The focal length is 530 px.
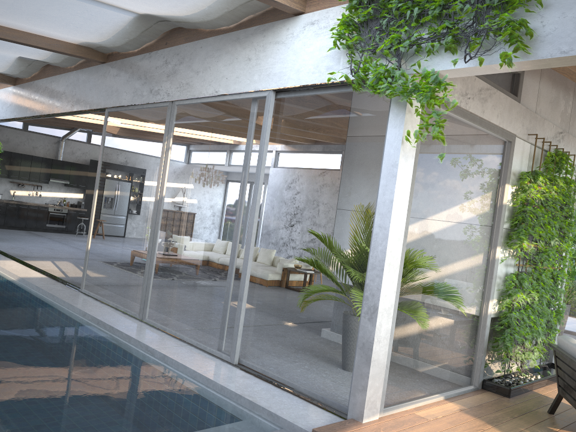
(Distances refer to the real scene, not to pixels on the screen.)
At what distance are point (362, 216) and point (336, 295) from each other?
71cm

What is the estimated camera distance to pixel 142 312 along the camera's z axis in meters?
6.55

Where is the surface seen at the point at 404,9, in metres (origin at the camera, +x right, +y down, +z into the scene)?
(0.89, -1.56, 4.03)

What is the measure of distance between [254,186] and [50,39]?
4295mm

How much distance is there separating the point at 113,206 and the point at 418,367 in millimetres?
4707

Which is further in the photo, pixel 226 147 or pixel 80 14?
pixel 80 14

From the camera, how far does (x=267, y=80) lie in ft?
17.3

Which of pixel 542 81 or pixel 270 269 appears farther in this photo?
pixel 542 81

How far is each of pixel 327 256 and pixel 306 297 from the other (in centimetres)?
43

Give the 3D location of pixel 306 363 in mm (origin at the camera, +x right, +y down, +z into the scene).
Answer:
(161, 1299, 4675)

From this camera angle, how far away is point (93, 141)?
18.0 meters

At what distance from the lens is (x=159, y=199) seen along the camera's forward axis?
652 centimetres

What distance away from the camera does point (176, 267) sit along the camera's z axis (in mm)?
6131

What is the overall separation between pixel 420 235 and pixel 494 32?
5.65ft

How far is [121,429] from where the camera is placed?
3.60m

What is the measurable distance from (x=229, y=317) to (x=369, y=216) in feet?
6.26

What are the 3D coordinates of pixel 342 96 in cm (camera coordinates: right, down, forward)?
(48, -105, 469)

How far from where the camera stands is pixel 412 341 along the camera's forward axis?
4.57m

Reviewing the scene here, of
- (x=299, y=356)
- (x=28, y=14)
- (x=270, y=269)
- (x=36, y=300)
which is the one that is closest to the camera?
(x=299, y=356)

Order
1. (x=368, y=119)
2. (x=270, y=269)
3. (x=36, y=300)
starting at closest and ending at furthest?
(x=368, y=119)
(x=270, y=269)
(x=36, y=300)

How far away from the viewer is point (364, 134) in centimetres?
447

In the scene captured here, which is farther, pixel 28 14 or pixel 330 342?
pixel 28 14

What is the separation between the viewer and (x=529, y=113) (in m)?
5.65
